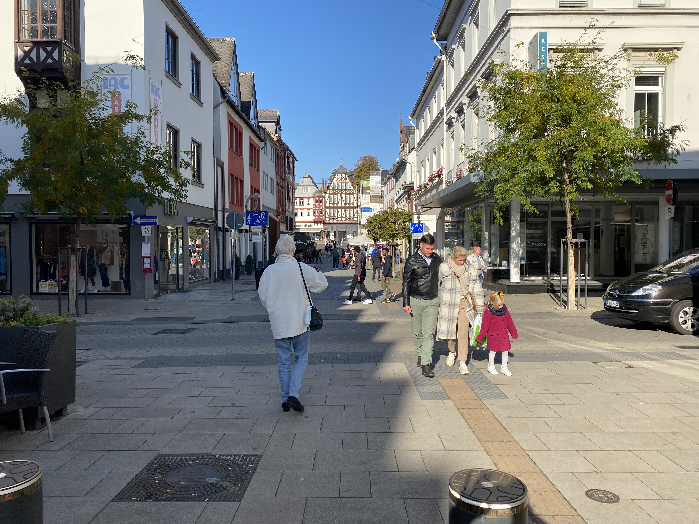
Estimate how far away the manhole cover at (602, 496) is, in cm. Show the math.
Edge pixels: (585, 493), (620, 499)
True size ≈ 23.6 cm
Size in the image = √((620 - 585)² + (499 - 493)²) = 36 px
Focal length ≈ 550 px
Distance from the camera = focal length · true size / size in the image = 550 · 23.6 / 36 = 360.6 cm
